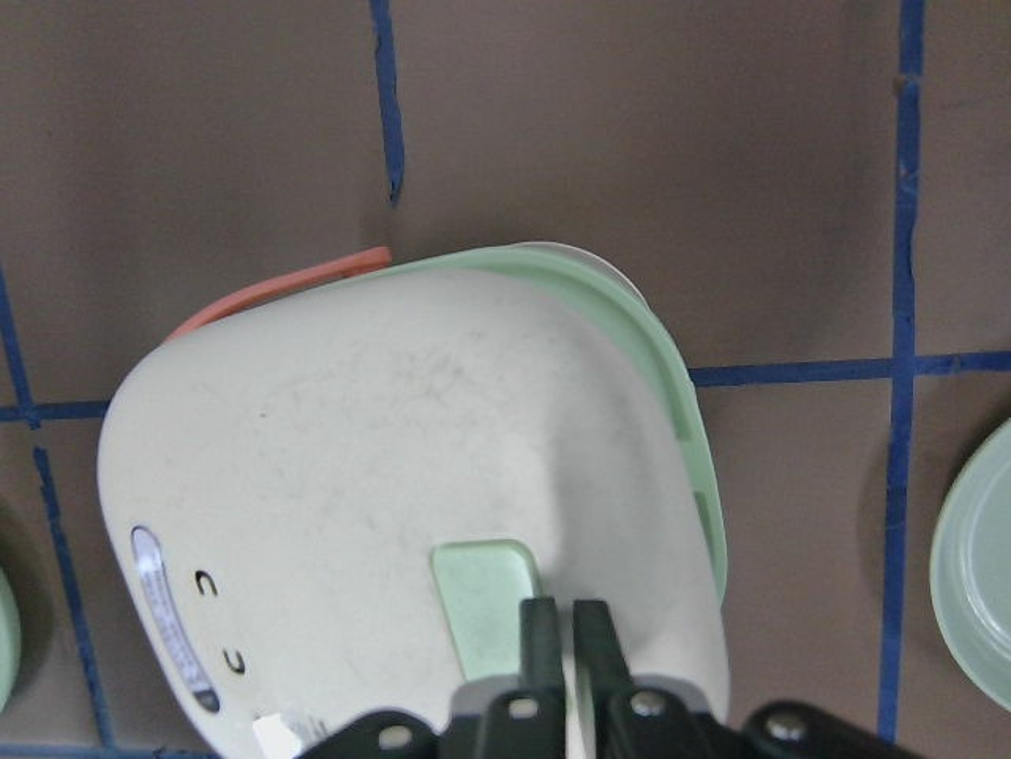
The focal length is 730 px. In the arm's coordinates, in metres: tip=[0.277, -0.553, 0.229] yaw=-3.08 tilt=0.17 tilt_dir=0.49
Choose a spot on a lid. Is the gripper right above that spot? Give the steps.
Lid: pixel (970, 560)
Where the gripper would land: (600, 418)
Gap right in the picture ≈ 0.184 m
Gap up in the picture ≈ -0.068 m
Picture right, in the arm's axes = (cos(yaw), sin(yaw)) = (cos(-3.08), sin(-3.08)) = (-0.998, -0.062)
Picture up, in the arm's axes = (-sin(yaw), cos(yaw)) = (0.062, -0.998)
Move = gap right × picture right + gap up × picture up = 0.184 × (-0.998, -0.062) + (-0.068) × (0.062, -0.998) = (-0.188, 0.056) m
New position = tip + move = (0.277, -0.553) + (-0.188, 0.056) = (0.089, -0.497) m
Distance to move = √((-0.188)² + 0.056²) = 0.196 m
Lined up (within 0.02 m)? 0.196 ≥ 0.02, so no
